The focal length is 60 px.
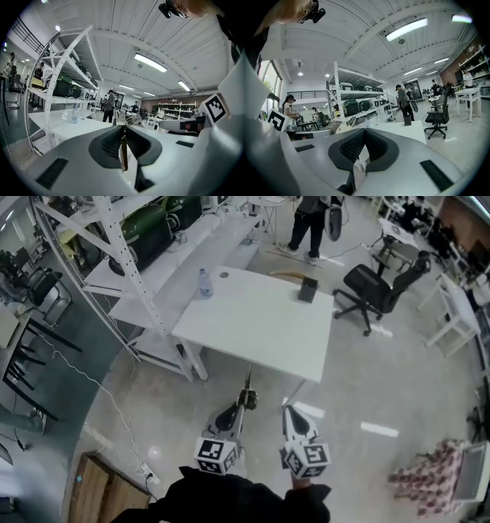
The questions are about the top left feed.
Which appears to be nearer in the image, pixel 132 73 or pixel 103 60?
pixel 103 60

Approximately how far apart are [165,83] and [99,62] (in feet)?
11.965

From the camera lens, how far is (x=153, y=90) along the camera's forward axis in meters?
4.443

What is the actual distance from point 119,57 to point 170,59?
1.794 m

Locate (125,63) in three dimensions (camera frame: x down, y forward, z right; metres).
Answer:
(-1.488, 2.226, 0.099)

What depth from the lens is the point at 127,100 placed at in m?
4.976

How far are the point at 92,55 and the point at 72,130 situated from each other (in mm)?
1116

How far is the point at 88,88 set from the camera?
203.4 centimetres

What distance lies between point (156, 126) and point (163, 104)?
7.337 ft

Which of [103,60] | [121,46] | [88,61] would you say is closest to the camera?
[88,61]

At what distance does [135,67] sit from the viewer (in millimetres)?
2342

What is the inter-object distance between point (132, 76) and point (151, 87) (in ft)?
6.246

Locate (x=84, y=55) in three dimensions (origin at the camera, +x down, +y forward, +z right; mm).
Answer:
(-783, 803, -689)

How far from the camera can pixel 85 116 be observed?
3.999 ft

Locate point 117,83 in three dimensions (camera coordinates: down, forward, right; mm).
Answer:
(-1160, 4530, -391)

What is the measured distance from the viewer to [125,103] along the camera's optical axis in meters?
4.956

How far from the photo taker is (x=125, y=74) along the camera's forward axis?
316.5cm

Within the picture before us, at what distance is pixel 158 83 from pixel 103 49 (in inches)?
132.98

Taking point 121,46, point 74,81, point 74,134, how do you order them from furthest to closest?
point 121,46
point 74,81
point 74,134

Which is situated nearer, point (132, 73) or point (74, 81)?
point (74, 81)

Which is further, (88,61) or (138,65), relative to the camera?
(138,65)

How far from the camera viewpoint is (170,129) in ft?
0.365

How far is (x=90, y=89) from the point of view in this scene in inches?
82.85
